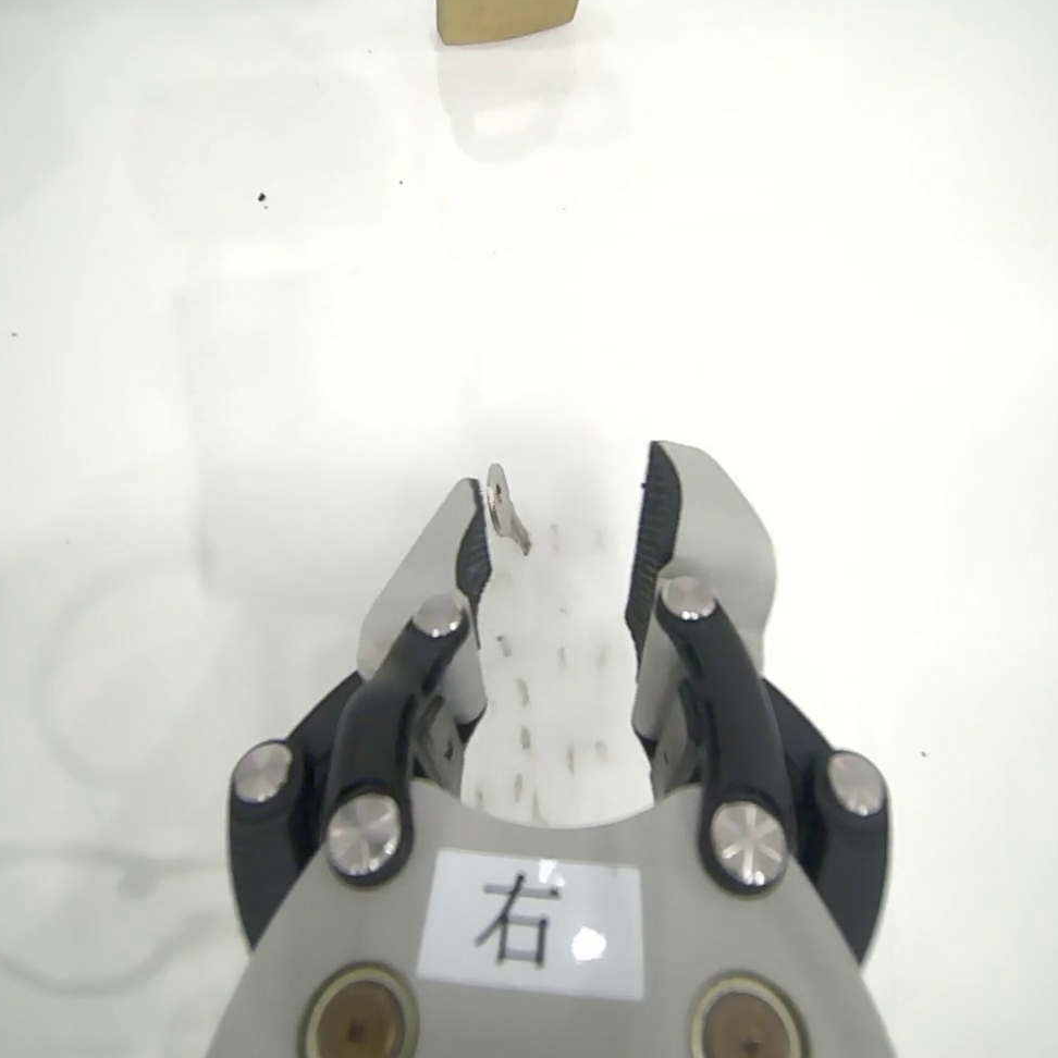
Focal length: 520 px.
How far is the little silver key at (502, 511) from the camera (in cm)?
14.8
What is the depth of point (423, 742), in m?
0.071
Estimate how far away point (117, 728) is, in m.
0.133
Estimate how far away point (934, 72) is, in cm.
18.8
